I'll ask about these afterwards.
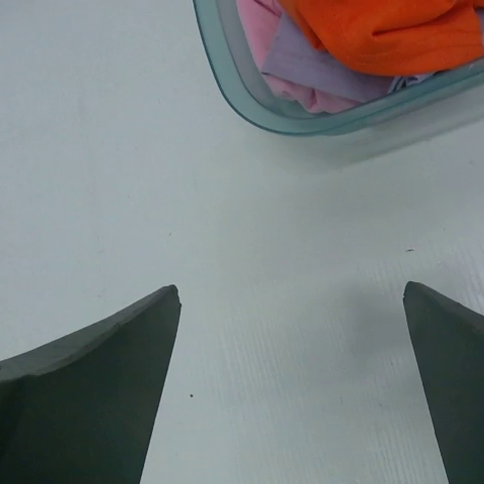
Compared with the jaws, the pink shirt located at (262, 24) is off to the left.
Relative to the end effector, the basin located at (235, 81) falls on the left.
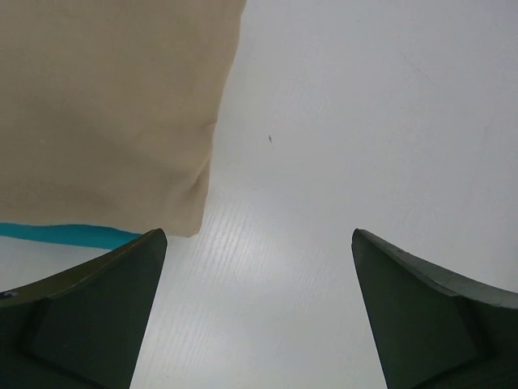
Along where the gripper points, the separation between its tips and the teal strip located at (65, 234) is 4 cm.
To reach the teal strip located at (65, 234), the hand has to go left.
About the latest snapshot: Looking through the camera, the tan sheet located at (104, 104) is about 21 cm away.
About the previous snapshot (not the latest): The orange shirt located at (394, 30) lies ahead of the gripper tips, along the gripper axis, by 15 cm.
